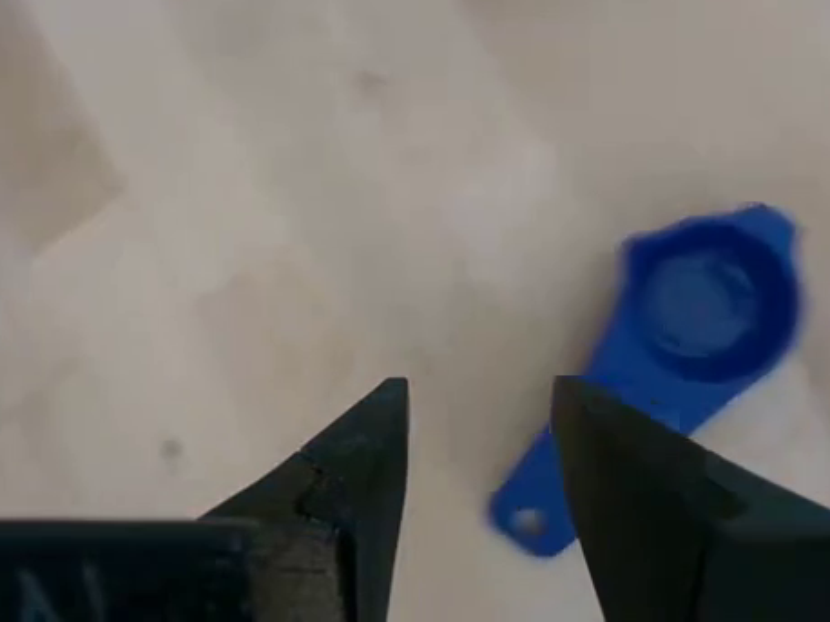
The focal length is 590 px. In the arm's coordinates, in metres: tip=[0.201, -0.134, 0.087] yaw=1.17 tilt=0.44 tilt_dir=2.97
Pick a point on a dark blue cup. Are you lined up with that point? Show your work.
Dark blue cup: pixel (676, 340)
Spot straight below the gripper: (479, 369)
Error right in the picture ~ 0.063 m
Error up in the picture ~ 0.010 m
Picture right, in the arm's axes = (cos(yaw), sin(yaw)) = (cos(1.17), sin(1.17)) = (0.390, 0.921)
Picture up, in the arm's axes = (-sin(yaw), cos(yaw)) = (-0.921, 0.390)
Move = error right * picture right + error up * picture up = 0.063 * (0.390, 0.921) + 0.010 * (-0.921, 0.390) = (0.015, 0.062) m
New position = tip + move = (0.201, -0.134) + (0.015, 0.062) = (0.216, -0.072) m
Length of the move = sqrt(0.015**2 + 0.062**2) = 0.064 m
Lined up (within 0.02 m)? 0.064 >= 0.02, so no
